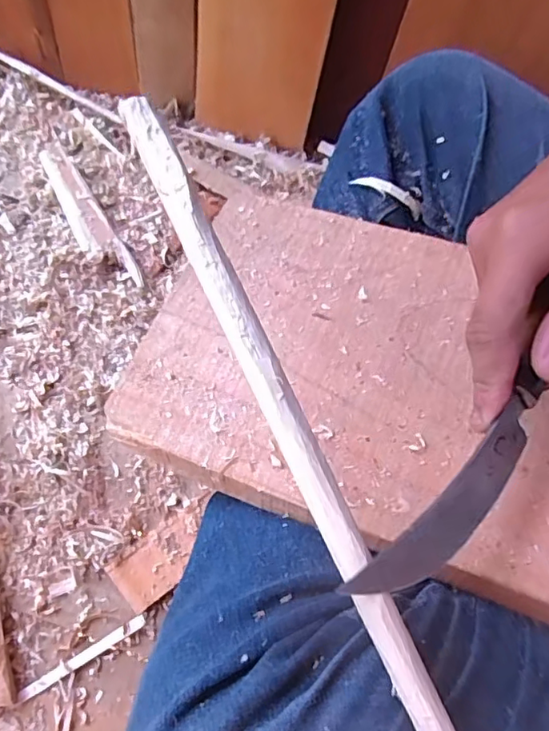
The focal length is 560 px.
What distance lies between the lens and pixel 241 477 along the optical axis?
29.4cm

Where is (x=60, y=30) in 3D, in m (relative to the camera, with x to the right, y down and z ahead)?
(-0.218, -0.328, 0.605)

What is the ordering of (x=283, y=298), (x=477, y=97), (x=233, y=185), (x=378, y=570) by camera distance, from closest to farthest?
(x=378, y=570) → (x=283, y=298) → (x=477, y=97) → (x=233, y=185)

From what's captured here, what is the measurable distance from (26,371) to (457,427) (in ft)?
1.227

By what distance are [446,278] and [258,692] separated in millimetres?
263

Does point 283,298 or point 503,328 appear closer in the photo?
point 503,328

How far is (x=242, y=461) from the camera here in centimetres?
29.8

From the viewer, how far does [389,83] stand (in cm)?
42.6

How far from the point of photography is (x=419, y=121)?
0.409m

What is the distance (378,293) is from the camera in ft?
1.180

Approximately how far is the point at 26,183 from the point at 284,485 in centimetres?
45.5

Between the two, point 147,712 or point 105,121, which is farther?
point 105,121

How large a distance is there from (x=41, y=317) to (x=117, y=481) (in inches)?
6.89

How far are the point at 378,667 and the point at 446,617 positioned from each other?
0.047 m

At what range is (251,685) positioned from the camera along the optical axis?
0.211m

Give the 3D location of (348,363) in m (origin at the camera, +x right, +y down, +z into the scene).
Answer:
(0.041, 0.002, 0.332)

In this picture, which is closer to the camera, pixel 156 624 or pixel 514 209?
pixel 514 209

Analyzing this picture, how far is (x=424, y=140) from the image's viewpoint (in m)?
0.405

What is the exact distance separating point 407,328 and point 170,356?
141mm

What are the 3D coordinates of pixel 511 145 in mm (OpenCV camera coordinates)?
(149, -135, 402)

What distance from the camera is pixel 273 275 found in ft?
1.215

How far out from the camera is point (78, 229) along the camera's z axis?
0.550 meters

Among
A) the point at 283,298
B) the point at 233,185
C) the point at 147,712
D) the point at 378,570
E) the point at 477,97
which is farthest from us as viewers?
the point at 233,185
